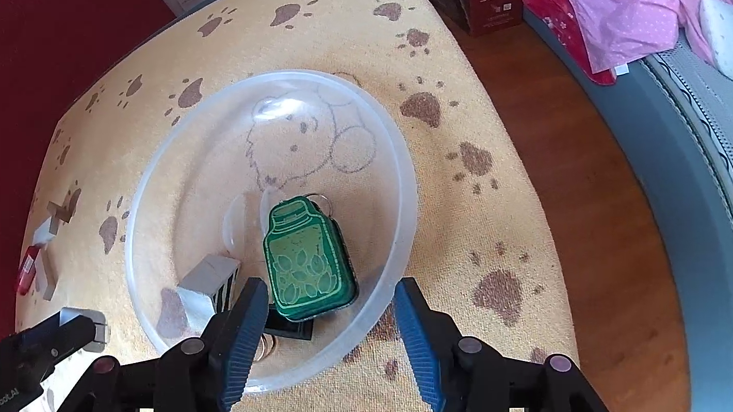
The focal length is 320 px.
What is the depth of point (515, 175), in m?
0.177
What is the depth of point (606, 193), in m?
0.706
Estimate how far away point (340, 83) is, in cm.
20.2
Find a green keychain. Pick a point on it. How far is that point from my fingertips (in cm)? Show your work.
Where the fingertips would meet: pixel (335, 290), depth ≈ 12.9 cm
Green keychain: pixel (308, 257), depth ≈ 15.9 cm
Forward = object depth − fingertip depth = 15.9 − 12.9 = 3.0 cm
Right of the fingertips ≈ -1.3 cm
Down from the fingertips ≈ -0.9 cm
Total distance = √(forward² + right² + down²) = √(3.0² + (-1.3)² + (-0.9)²) = 3.4 cm
